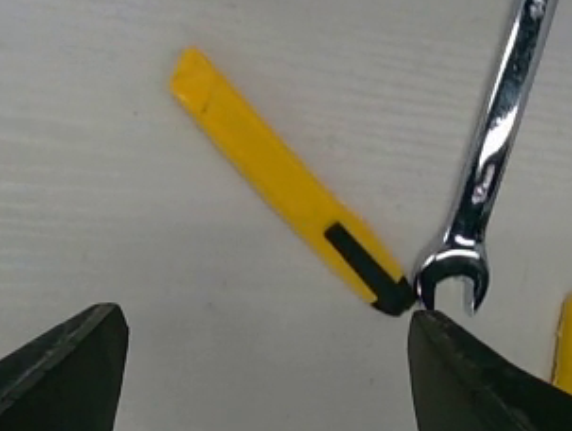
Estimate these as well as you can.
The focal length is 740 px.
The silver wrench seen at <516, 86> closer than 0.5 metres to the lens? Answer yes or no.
yes

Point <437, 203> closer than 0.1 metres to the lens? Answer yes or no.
no

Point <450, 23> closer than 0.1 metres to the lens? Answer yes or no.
no

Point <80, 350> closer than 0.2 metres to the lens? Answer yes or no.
yes

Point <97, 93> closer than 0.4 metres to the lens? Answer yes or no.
yes

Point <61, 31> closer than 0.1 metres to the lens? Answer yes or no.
no

